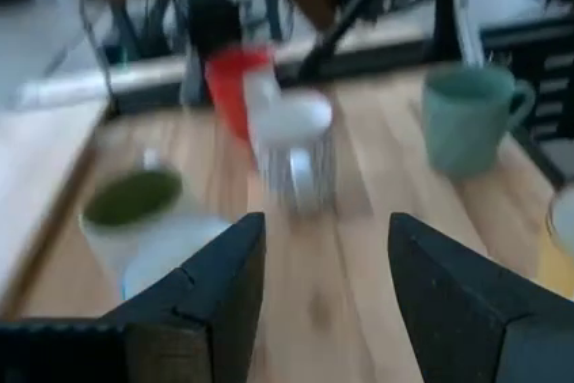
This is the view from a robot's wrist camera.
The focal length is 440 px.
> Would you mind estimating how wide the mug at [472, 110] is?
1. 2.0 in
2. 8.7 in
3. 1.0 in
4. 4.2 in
4. 4.2 in
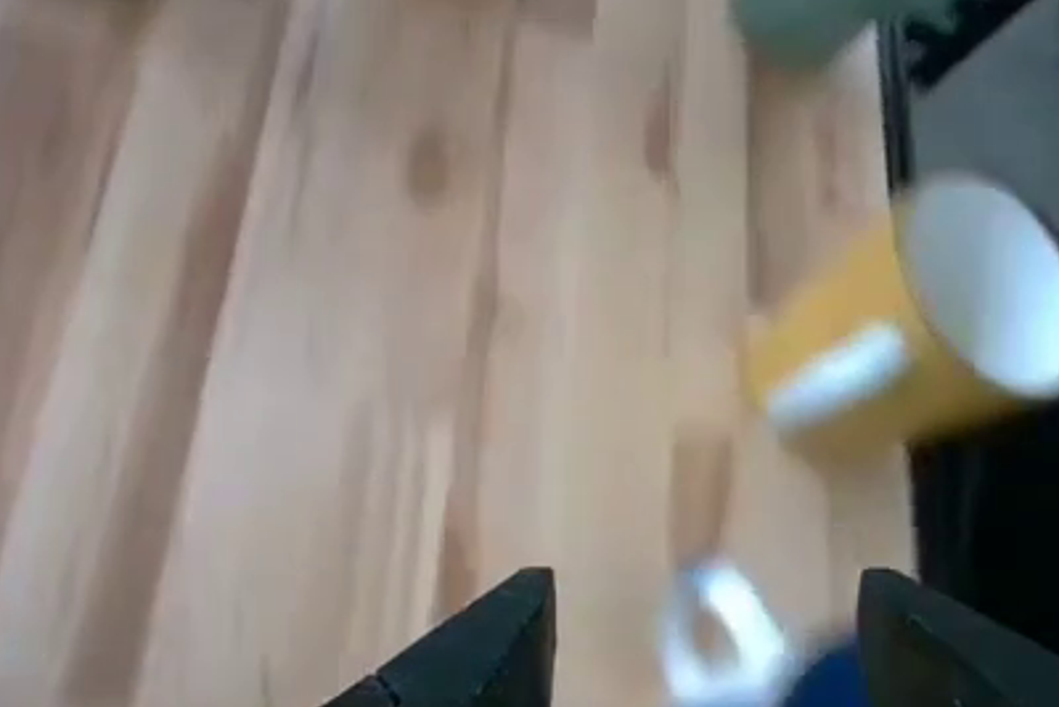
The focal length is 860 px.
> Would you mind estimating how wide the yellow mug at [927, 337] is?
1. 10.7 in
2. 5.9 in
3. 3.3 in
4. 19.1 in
3. 3.3 in
